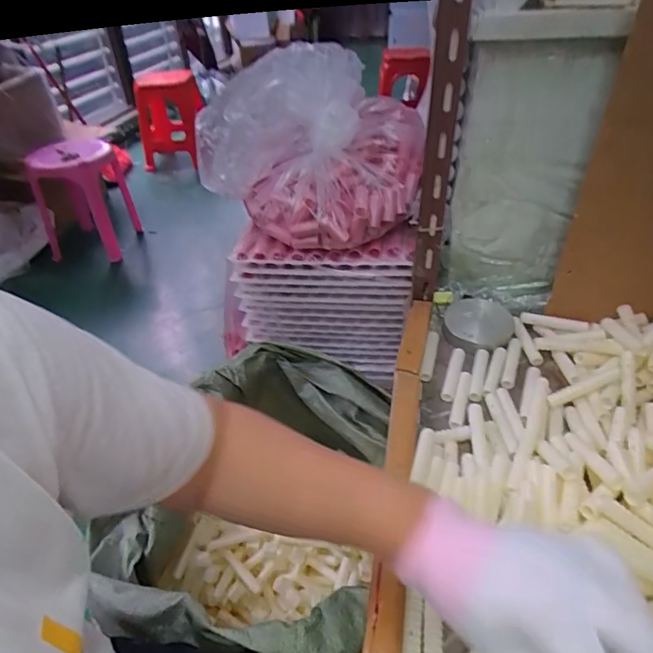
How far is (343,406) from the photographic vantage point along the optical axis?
80.5cm

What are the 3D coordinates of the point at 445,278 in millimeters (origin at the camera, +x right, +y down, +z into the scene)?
(172, -69, 710)

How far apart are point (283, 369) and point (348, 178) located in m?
0.32

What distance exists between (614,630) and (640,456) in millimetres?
258

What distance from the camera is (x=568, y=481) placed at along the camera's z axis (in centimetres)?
43.0

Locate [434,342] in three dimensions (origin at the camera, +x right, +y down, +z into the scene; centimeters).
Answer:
(14.0, 2.1, 63.6)

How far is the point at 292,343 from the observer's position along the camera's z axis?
33.65 inches

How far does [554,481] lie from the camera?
17.02 inches

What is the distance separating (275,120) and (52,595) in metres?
0.73

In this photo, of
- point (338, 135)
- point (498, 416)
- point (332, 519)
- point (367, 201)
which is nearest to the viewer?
point (332, 519)

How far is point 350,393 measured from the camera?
31.57 inches

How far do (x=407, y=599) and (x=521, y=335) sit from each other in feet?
1.19

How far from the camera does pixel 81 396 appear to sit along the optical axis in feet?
0.82

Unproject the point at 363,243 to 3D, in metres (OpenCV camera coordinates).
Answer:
(0.055, -0.125, 0.737)

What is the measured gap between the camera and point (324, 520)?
33.7 centimetres

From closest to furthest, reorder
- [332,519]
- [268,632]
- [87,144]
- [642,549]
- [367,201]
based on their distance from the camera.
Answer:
[332,519]
[642,549]
[268,632]
[367,201]
[87,144]

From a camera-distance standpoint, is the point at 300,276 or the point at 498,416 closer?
the point at 498,416

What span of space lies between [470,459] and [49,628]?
1.236 feet

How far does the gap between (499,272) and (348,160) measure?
0.899 ft

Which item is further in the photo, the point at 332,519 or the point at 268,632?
the point at 268,632

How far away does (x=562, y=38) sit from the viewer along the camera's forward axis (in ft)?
1.50

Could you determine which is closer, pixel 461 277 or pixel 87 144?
pixel 461 277

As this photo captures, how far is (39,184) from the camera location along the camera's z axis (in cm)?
201.0
